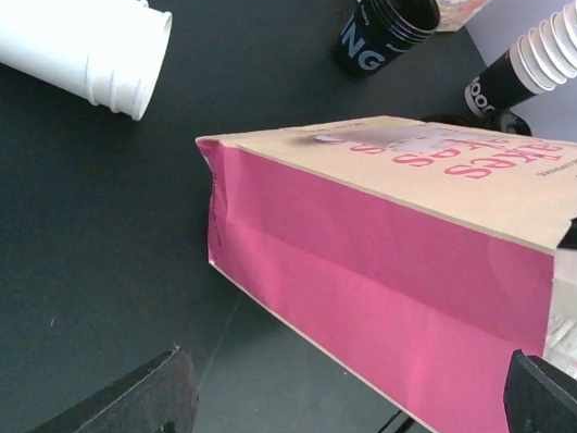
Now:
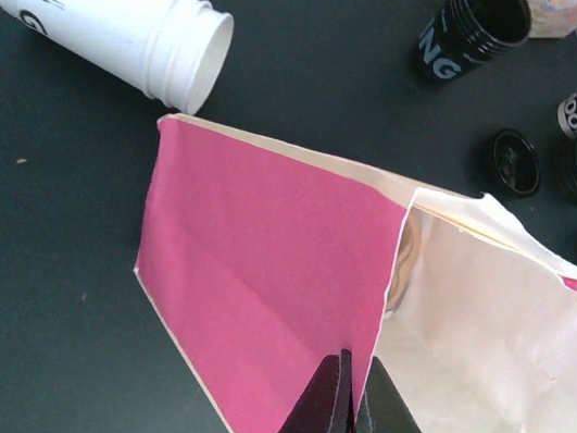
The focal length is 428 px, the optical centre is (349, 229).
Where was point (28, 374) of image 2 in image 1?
[2, 418]
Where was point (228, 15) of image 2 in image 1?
[169, 14]
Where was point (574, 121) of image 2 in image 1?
[480, 101]
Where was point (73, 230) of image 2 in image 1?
[28, 252]
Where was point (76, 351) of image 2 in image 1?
[55, 382]
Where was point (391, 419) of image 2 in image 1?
on the gripper
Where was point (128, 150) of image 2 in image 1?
[76, 162]
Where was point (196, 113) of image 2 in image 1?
[141, 119]
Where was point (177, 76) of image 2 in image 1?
[129, 76]
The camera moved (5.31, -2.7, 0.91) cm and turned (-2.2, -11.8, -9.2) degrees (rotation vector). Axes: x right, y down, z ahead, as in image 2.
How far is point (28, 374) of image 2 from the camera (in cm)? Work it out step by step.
Match in image 1: (2, 418)
Lens distortion: small
Corrected for the turn = (2, 418) rotated by (2.2, 11.8, 9.2) degrees = (112, 333)
Shift in x = 112 − 28 = 84 px
Pixels from centre = 112 − 349 = -237 px
Depth = (focal length × move right − pixels from centre × move ahead) / shift = (428 × 5.31 − (-237) × 0.91) / 84 = (2272.68 − (-215.67)) / 84 = 2488.35 / 84 = 29.6 cm
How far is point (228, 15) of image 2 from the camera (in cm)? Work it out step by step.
Match in image 1: (169, 14)
Lens distortion: small
Corrected for the turn = (169, 14) rotated by (2.2, 11.8, 9.2) degrees = (299, -13)
Shift in x = 299 − 228 = 71 px
Pixels from centre = 299 − 349 = -50 px
Depth = (focal length × move right − pixels from centre × move ahead) / shift = (428 × 5.31 − (-50) × 0.91) / 71 = (2272.68 − (-45.5)) / 71 = 2318.18 / 71 = 32.7 cm
